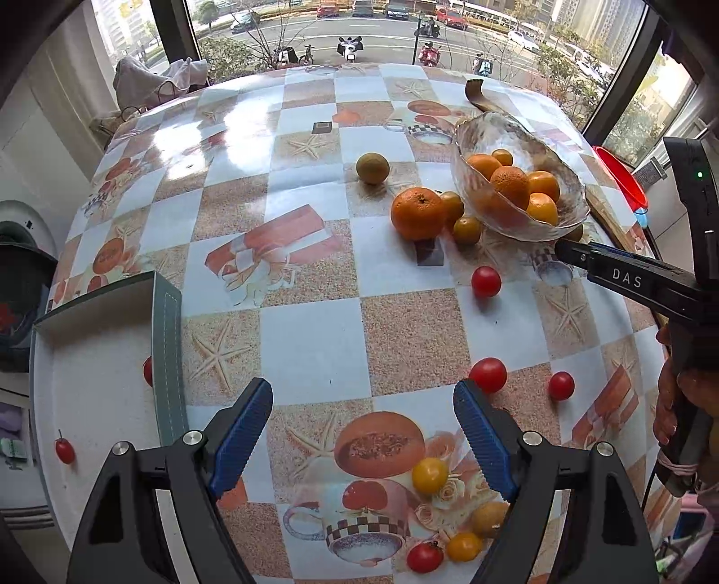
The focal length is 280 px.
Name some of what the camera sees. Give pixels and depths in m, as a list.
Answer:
- red cherry tomato (488, 375): 0.146 m

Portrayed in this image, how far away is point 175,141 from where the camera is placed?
0.804ft

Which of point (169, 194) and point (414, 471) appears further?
point (169, 194)

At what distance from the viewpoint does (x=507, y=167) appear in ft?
0.506

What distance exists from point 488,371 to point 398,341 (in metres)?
0.059

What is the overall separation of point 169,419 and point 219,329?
0.231 feet

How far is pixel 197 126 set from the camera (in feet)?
0.831

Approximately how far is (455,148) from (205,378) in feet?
0.772

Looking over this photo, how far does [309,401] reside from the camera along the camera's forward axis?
156 mm

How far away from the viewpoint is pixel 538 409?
155 millimetres

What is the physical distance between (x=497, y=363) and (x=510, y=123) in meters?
0.217

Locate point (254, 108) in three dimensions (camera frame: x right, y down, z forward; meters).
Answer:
(-0.134, -0.246, 0.260)

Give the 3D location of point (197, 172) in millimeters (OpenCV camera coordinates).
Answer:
(-168, -137, 221)

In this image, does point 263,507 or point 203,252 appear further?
point 203,252

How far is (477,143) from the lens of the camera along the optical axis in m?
0.211

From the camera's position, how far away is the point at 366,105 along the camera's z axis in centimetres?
26.0

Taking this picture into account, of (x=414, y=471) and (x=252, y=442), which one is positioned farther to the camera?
(x=414, y=471)

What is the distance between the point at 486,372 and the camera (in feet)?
0.482
